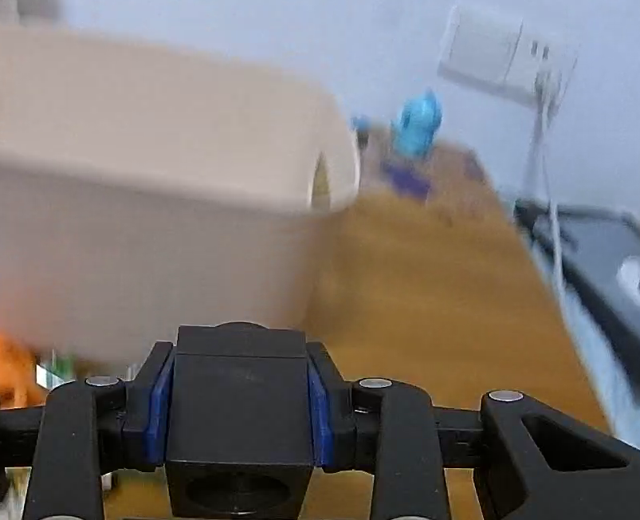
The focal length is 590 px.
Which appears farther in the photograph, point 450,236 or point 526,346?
point 450,236

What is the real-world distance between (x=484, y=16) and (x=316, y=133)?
15.62 inches

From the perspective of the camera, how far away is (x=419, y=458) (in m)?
0.077

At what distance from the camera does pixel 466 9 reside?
647 mm

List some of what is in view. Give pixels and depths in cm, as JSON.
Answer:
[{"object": "black cube", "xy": [241, 419], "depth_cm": 11.3}, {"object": "bin", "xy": [53, 187], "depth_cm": 20.7}]

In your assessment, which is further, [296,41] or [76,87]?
[296,41]

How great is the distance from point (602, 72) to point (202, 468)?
759 millimetres

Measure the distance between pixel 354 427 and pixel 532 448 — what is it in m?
0.033

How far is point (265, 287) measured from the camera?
0.814 feet

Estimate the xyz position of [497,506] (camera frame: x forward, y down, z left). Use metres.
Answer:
(0.079, 0.036, -0.027)

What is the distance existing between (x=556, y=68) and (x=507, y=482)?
719 mm

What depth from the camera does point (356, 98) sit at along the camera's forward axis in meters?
0.709

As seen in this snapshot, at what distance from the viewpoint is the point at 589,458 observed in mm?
79

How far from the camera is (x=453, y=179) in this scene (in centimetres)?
63.8

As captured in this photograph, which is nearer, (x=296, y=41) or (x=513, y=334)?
(x=513, y=334)

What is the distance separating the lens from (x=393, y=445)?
0.264ft

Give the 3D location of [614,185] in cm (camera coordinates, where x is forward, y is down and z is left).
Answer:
(77.8, -9.9, -42.7)

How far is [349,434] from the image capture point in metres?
0.100
